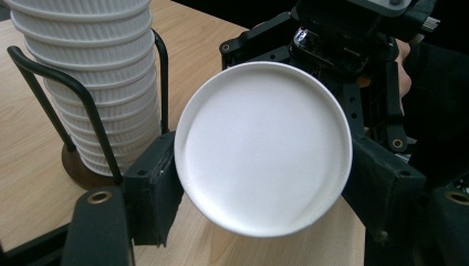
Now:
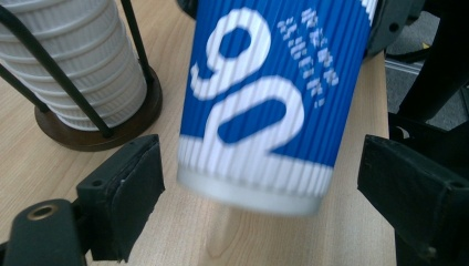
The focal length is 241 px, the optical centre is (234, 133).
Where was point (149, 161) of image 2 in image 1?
on the gripper
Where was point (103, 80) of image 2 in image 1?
[130, 138]
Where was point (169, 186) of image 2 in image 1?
hidden
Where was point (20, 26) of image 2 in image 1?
[89, 99]
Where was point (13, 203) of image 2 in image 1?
[18, 230]
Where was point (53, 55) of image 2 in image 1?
[101, 118]
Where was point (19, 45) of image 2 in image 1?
[80, 108]
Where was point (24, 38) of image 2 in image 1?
[88, 107]
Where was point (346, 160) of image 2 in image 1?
[324, 244]
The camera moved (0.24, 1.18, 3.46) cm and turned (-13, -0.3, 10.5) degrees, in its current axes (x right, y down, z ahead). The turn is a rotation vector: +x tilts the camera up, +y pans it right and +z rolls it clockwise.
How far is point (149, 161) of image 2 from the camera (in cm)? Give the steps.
In image 1: it moves with the camera, so can't triangulate
Depth: about 8.4 cm
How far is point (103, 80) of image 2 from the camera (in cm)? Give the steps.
In image 1: (130, 138)
Lens distortion: small
Corrected for the turn = (130, 138) rotated by (13, 0.3, -10.5) degrees = (128, 102)
Shift in x = 128 - 103 = 25 px
Pixels from centre = 128 - 234 = -106 px
Depth = (focal length * move right - pixels from centre * move ahead) / shift = (241 * 0.24 - (-106) * 3.46) / 25 = (57.84 - (-366.76)) / 25 = 424.6 / 25 = 17.0 cm
